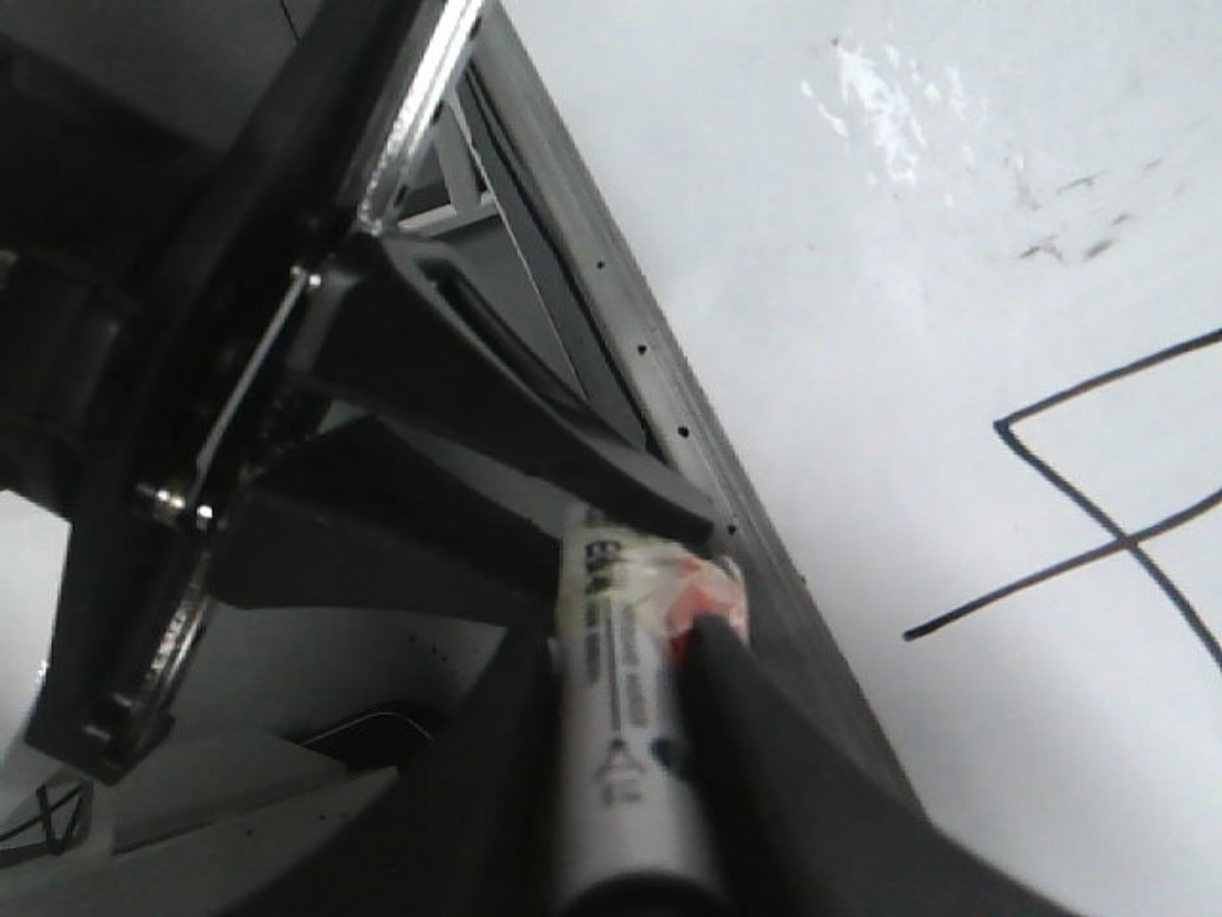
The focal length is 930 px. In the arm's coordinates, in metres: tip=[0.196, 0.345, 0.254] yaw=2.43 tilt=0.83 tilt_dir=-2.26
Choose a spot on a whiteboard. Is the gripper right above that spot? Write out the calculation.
Whiteboard: pixel (923, 228)
Spot straight below the gripper: (623, 692)
Offset right in the image ≈ 0.074 m
Offset up in the image ≈ 0.122 m
Image right, in the arm's axes = (cos(yaw), sin(yaw)) = (cos(2.43), sin(2.43)) = (-0.757, 0.653)
Image up, in the arm's axes = (-sin(yaw), cos(yaw)) = (-0.653, -0.757)
Move = offset right · image right + offset up · image up = 0.074 · (-0.757, 0.653) + 0.122 · (-0.653, -0.757) = (-0.136, -0.044) m
Target = tip + move = (0.196, 0.345) + (-0.136, -0.044) = (0.060, 0.301) m
Length of the move = √((-0.136)² + (-0.044)²) = 0.143 m
Lined up (within 0.02 m)? 0.143 ≥ 0.02, so no
